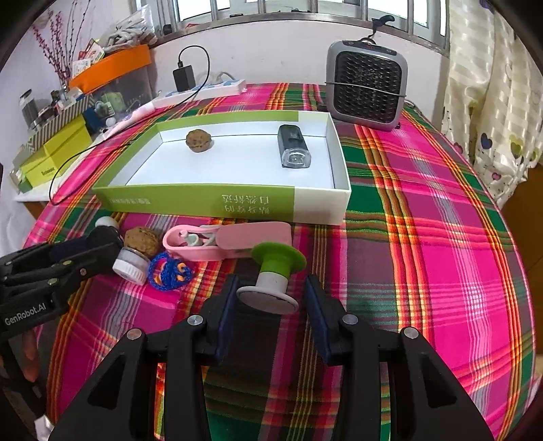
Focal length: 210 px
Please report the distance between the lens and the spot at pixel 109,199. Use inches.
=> Somewhere near 6.4 inches.
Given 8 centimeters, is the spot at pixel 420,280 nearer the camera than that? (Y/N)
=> N
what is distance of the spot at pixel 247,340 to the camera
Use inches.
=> The depth is 4.2 inches.
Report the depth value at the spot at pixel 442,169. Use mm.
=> It's 203 millimeters away.
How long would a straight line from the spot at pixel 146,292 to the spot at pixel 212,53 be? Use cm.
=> I'd say 64.4 centimeters.
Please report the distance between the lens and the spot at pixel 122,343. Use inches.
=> I'd say 2.2 inches.
